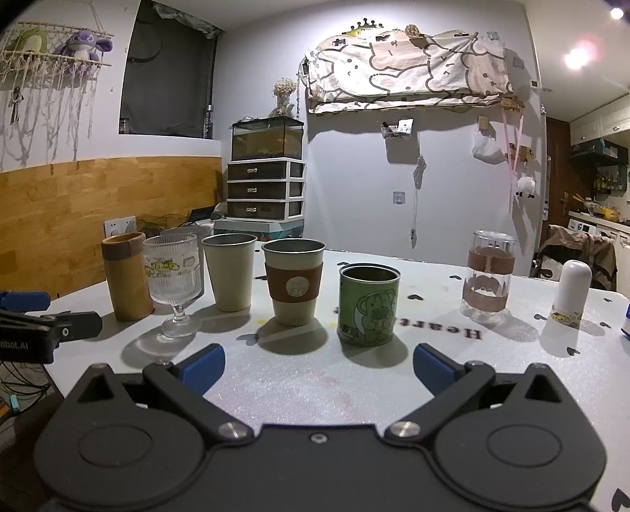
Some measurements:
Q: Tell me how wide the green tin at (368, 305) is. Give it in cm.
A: about 6.9cm
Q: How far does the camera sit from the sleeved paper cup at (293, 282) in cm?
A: about 35.4cm
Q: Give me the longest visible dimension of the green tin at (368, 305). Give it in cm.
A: about 10.6cm
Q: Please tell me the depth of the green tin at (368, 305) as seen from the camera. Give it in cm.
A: about 32.2cm
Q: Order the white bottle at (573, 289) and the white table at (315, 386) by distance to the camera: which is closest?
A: the white table
